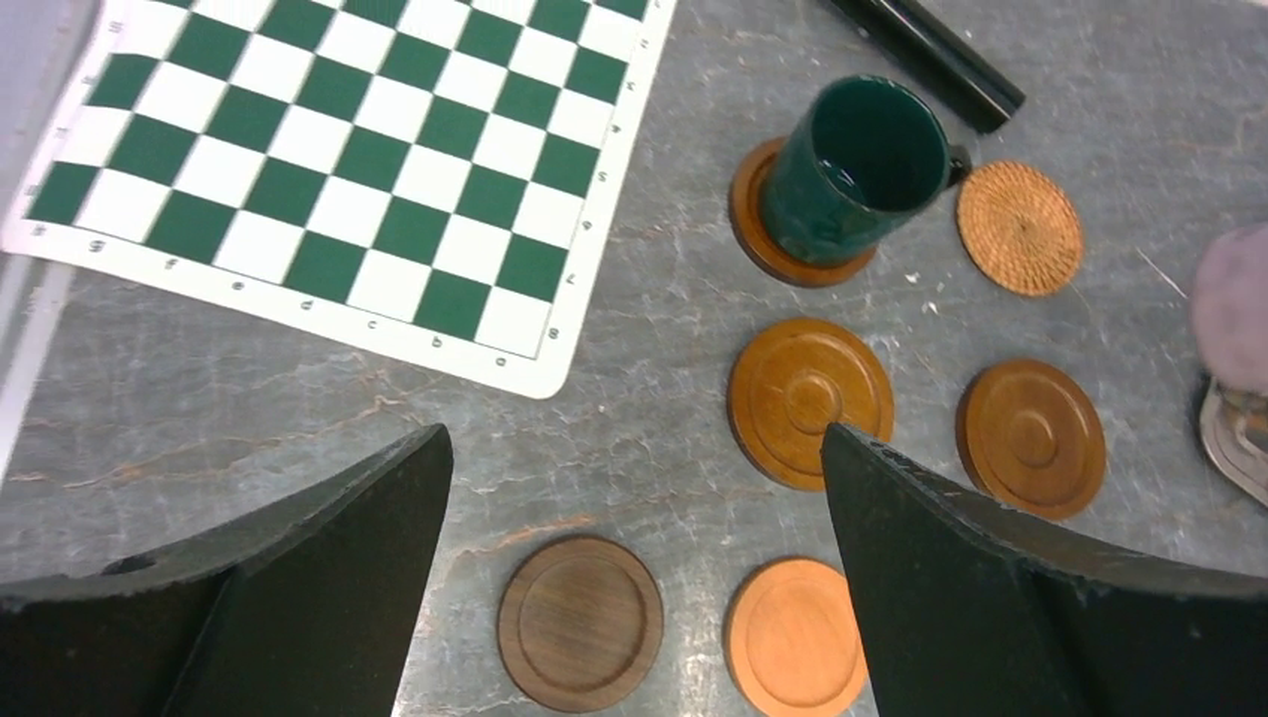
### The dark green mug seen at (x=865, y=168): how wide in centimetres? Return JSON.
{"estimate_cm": 7.9}

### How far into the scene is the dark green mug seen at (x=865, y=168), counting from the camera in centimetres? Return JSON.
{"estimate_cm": 42.4}

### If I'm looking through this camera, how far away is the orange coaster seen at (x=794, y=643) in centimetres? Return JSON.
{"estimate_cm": 36.8}

